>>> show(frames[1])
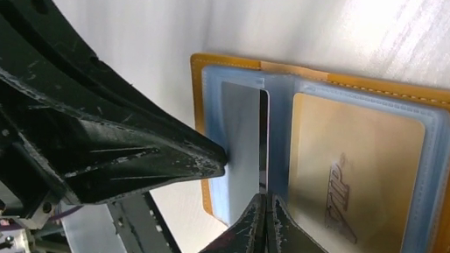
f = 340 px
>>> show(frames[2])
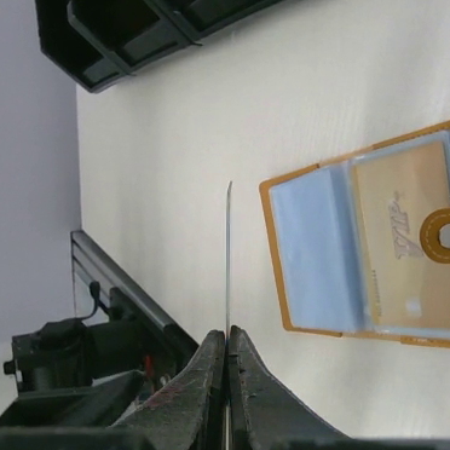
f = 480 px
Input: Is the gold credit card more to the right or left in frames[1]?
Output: right
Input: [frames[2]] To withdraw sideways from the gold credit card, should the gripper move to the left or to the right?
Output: left
